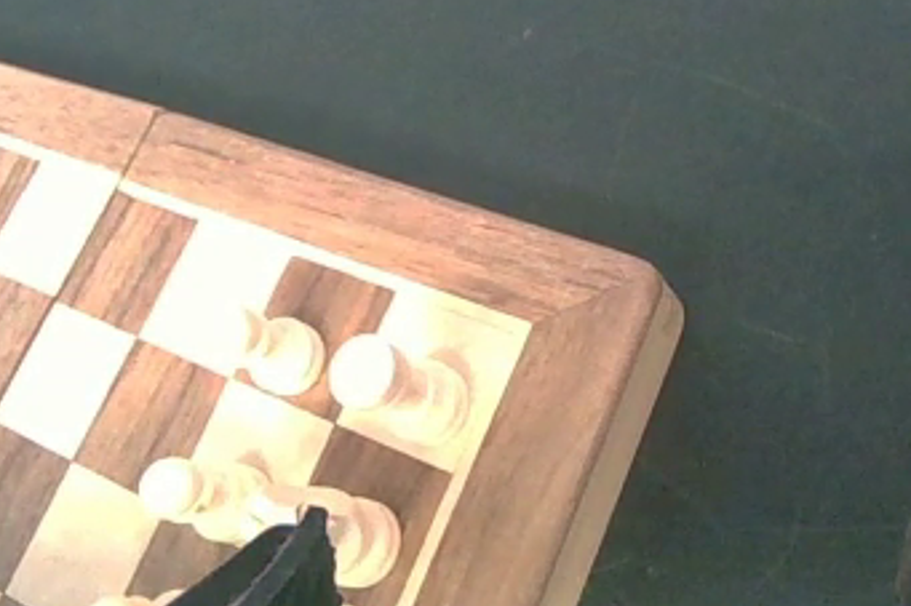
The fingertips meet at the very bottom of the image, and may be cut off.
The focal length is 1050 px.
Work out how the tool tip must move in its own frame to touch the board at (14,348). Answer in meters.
0.144m to the left, 0.067m down, 0.139m forward
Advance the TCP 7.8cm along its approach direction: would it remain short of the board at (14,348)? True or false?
True
